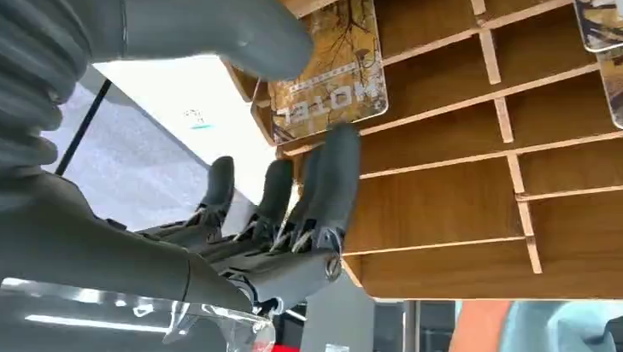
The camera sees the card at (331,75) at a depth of fifteen centimetres.
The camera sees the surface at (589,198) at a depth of nineteen centimetres.
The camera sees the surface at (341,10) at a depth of sixteen centimetres.
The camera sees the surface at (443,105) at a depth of fifteen centimetres.
